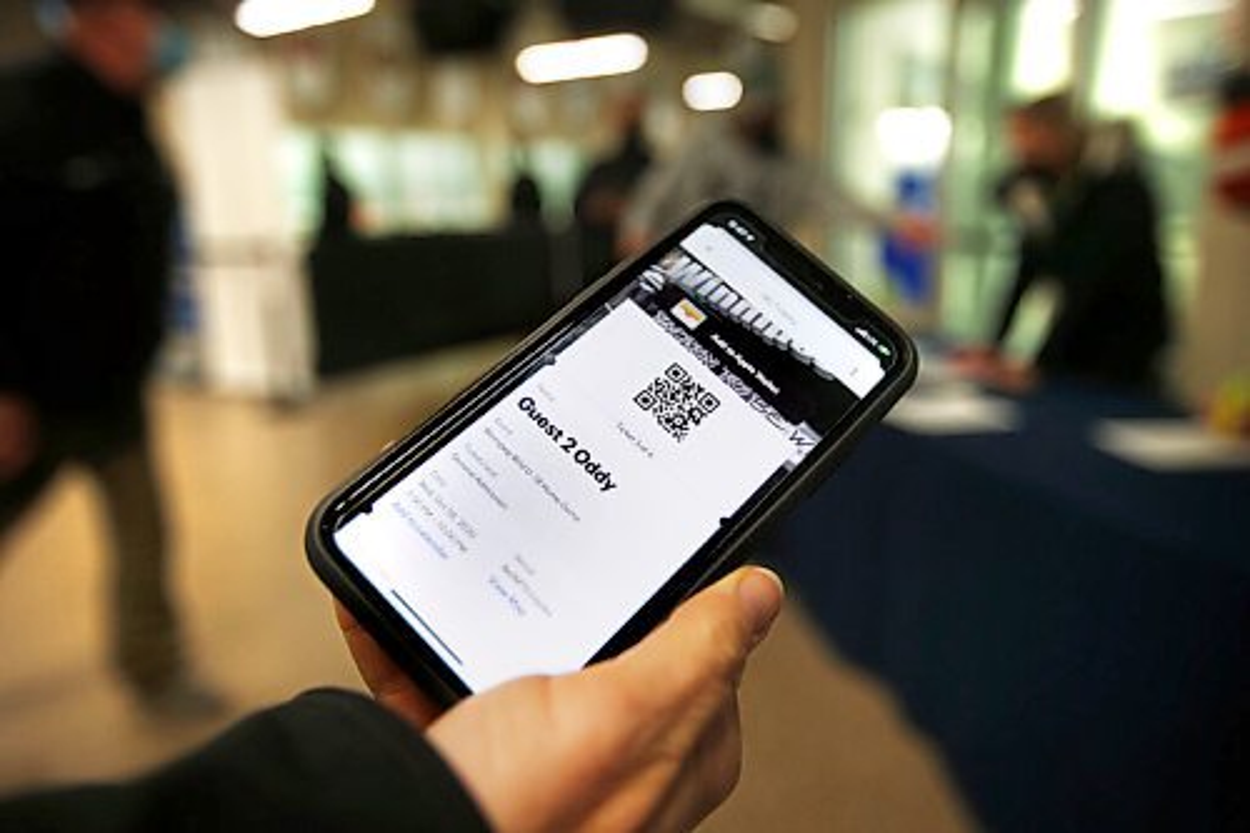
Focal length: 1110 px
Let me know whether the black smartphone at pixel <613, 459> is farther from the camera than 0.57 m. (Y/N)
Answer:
N.
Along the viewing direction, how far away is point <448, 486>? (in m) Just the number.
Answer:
0.252
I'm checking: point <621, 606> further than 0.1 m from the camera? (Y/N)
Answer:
Y.
